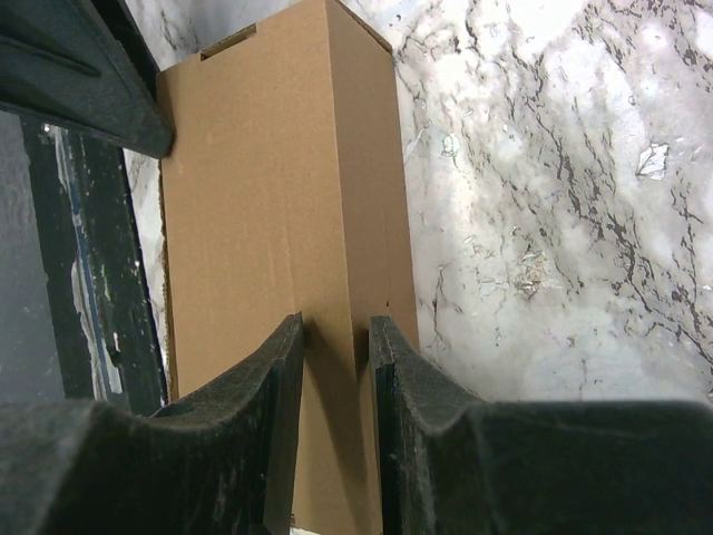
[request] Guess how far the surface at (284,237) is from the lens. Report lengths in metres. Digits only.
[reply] 0.152
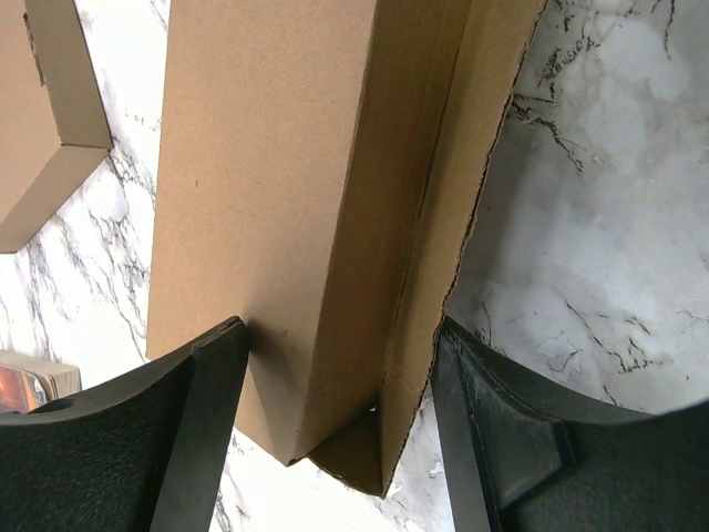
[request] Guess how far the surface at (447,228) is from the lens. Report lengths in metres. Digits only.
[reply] 0.131
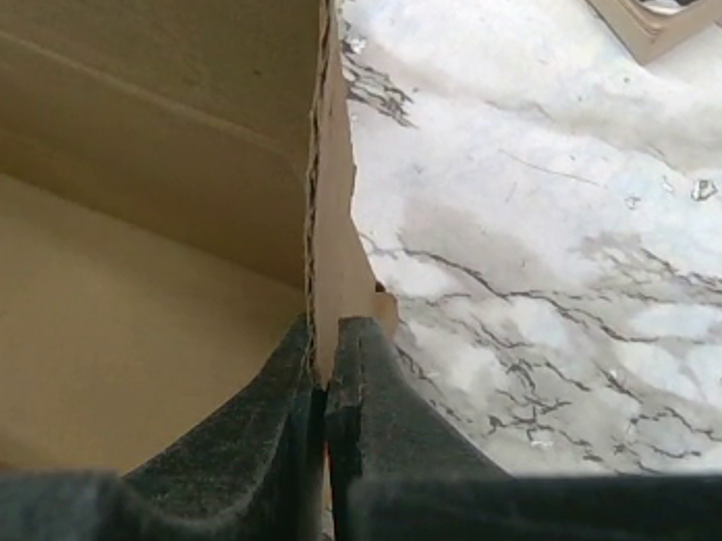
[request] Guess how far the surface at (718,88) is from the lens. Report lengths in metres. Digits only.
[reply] 0.281
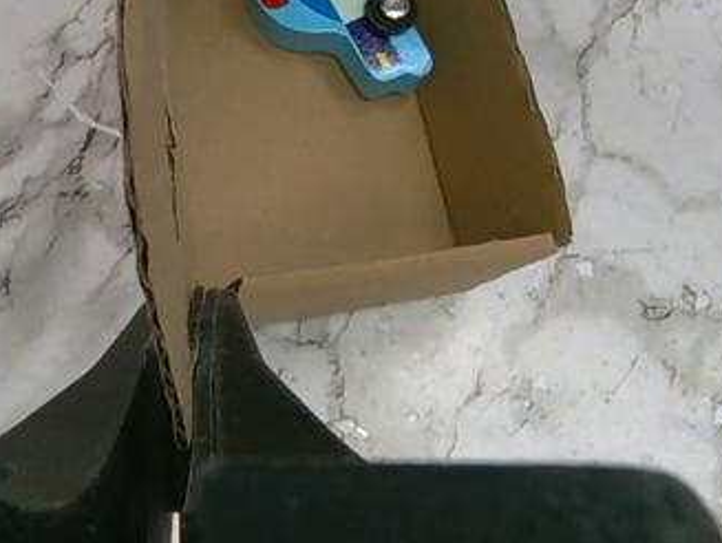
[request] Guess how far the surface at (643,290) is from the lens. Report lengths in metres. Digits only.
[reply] 0.317
